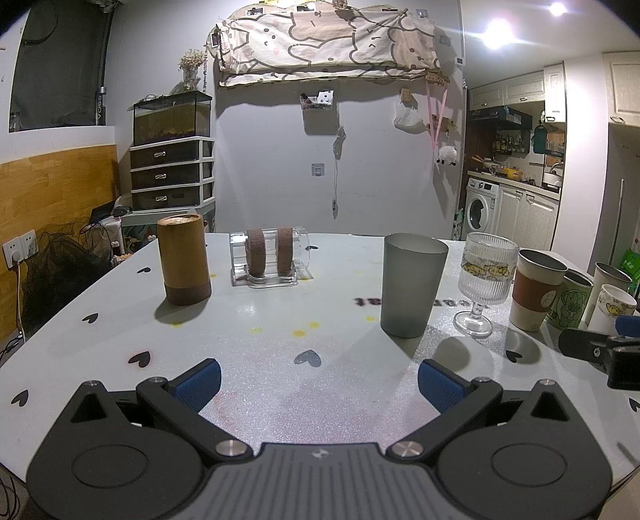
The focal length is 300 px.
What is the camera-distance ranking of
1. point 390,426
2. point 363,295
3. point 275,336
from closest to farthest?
point 390,426 < point 275,336 < point 363,295

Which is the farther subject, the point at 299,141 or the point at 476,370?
the point at 299,141

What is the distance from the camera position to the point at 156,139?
38.87 inches

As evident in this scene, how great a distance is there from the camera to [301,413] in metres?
0.247

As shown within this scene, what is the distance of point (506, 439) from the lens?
5.5 cm

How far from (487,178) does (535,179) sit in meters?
0.545

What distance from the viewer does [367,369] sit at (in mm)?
301

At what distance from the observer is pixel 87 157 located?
937 mm

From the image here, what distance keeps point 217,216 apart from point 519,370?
1350 mm

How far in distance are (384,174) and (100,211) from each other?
1314mm

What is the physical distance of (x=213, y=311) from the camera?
0.399 m

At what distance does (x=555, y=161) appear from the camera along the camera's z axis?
180.6cm

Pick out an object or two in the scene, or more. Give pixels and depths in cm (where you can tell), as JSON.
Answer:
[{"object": "washing machine", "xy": [482, 205], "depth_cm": 270.1}, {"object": "glass tank", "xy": [172, 121]}, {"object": "cartoon-print cloth", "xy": [328, 40], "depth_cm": 93.8}]

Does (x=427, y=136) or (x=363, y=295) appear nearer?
(x=363, y=295)

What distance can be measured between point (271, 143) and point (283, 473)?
4.395ft

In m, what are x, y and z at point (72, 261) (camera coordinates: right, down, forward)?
(-0.782, -0.092, 0.702)

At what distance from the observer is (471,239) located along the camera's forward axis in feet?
1.083

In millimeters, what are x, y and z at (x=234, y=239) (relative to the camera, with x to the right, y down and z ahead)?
(-137, -83, 470)
